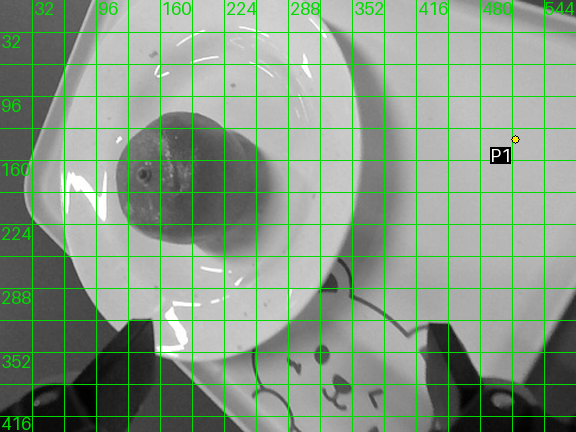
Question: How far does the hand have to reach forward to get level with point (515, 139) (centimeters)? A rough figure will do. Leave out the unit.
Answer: 6

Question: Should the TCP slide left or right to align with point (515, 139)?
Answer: right

